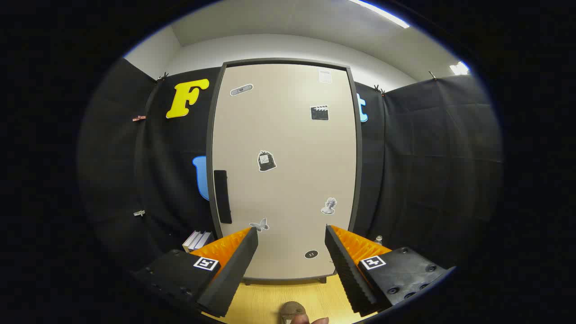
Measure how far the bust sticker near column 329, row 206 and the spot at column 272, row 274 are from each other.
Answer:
roughly 362 mm
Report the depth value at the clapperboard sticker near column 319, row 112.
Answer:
The camera is 369 mm from the clapperboard sticker near column 319, row 112.
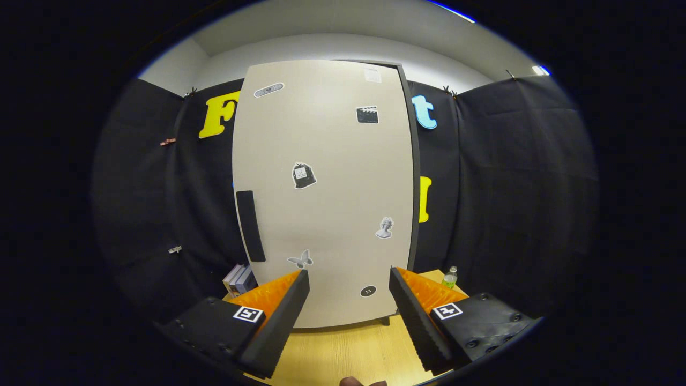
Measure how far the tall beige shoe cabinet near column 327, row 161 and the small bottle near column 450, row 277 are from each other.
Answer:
roughly 609 mm
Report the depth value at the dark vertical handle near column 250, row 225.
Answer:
The camera is 251 mm from the dark vertical handle near column 250, row 225.
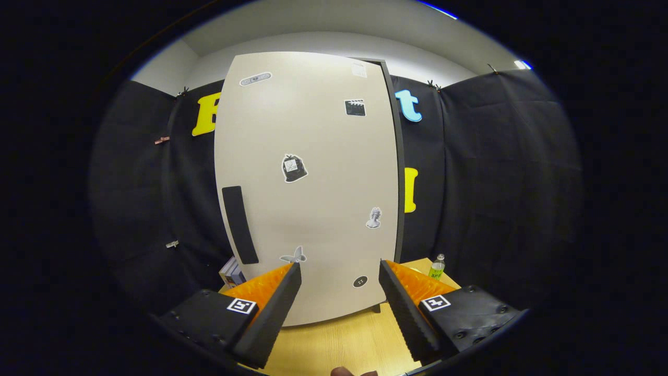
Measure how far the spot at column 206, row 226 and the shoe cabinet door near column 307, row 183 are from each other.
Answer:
roughly 801 mm
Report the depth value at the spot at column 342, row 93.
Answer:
The camera is 258 mm from the spot at column 342, row 93.
